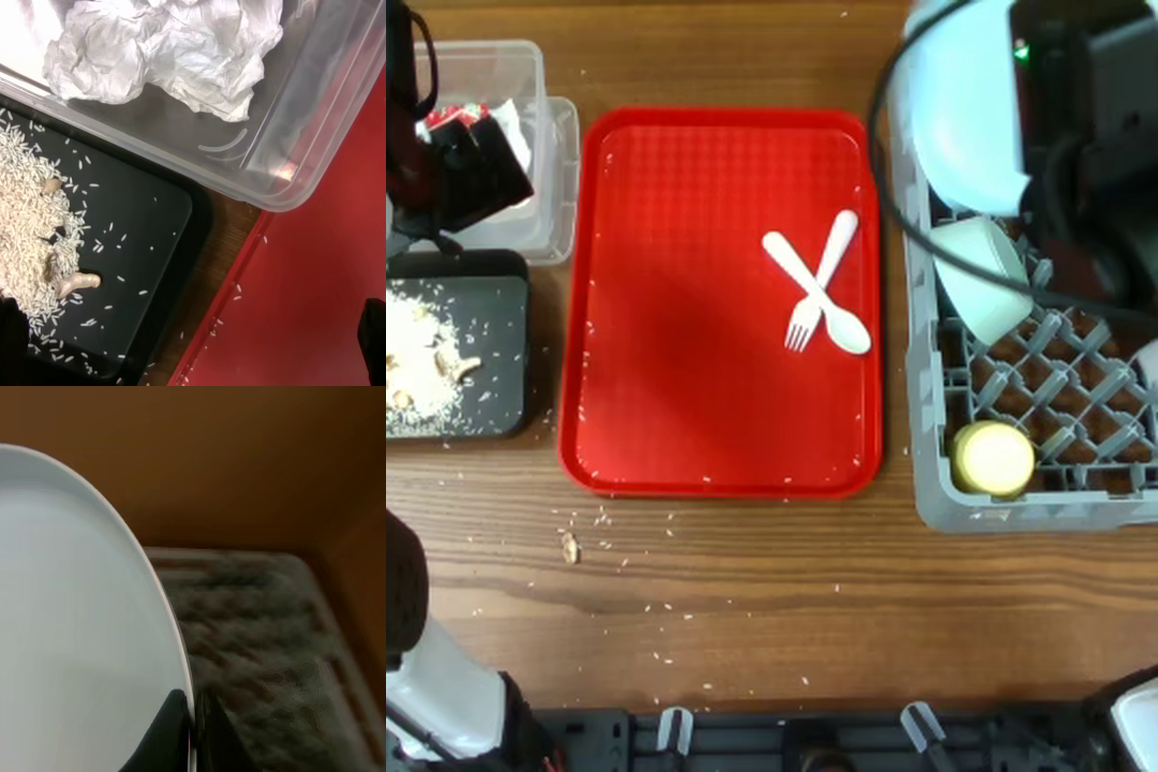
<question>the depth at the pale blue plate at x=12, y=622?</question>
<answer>0.141 metres, roughly.</answer>
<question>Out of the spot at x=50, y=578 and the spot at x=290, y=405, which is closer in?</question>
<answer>The closer one is the spot at x=50, y=578.</answer>
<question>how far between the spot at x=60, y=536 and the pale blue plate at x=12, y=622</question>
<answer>0.041 metres</answer>
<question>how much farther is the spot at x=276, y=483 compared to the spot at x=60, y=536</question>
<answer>Something like 0.417 metres.</answer>
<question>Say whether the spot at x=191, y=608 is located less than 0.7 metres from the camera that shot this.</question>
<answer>yep</answer>
